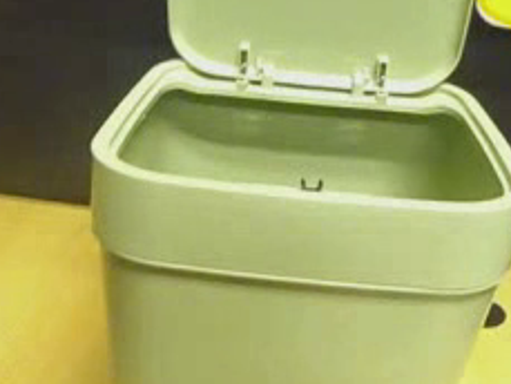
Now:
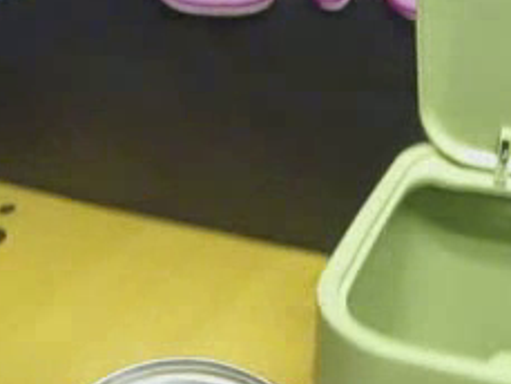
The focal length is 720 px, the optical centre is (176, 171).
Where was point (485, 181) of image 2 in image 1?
[227, 87]
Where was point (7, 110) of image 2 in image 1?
out of view
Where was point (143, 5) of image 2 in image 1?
out of view
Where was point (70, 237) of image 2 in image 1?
out of view
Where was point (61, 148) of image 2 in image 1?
out of view
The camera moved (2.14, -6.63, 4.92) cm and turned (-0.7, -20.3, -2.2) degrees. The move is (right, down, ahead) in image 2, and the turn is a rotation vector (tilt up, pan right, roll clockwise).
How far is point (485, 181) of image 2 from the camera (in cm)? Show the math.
Same point in image 1: (227, 87)
Lens distortion: too large to triangulate
Depth ≈ 37.1 cm
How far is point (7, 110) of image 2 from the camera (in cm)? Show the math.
Same point in image 1: out of view, so can't triangulate
Depth ≈ 83.2 cm
